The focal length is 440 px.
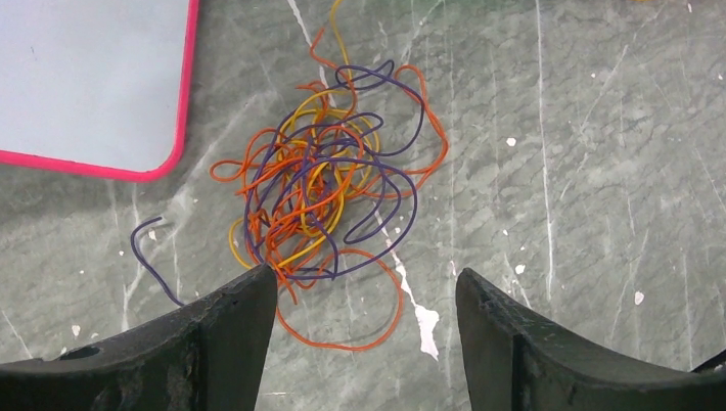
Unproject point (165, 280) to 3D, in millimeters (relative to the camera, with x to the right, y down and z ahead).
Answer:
(-119, 45, 269)

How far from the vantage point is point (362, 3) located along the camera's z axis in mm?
319

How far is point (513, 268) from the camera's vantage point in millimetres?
315

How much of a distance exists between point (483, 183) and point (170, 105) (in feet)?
0.694

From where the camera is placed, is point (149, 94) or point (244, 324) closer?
point (244, 324)

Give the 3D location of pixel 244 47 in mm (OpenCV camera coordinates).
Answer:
(-78, -104, 298)

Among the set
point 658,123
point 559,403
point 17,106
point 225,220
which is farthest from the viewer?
point 658,123

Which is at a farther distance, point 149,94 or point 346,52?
point 346,52

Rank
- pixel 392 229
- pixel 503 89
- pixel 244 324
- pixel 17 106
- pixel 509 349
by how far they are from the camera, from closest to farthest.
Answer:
pixel 509 349 < pixel 244 324 < pixel 17 106 < pixel 392 229 < pixel 503 89

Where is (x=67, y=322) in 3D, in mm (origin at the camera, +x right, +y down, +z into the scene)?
(-169, 67, 256)

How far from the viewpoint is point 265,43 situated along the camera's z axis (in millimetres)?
301

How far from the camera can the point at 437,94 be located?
321mm

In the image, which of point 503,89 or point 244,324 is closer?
point 244,324

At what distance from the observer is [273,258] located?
0.282 metres

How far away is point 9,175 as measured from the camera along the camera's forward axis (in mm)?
261

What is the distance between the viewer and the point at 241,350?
0.112 meters

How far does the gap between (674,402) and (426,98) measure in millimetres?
295

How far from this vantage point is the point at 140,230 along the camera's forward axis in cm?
27.0

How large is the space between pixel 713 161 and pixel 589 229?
0.144 meters

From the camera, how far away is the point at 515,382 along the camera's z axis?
80mm

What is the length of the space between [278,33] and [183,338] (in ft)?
0.859

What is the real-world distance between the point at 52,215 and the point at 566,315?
0.346 m

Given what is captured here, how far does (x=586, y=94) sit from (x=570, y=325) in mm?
183
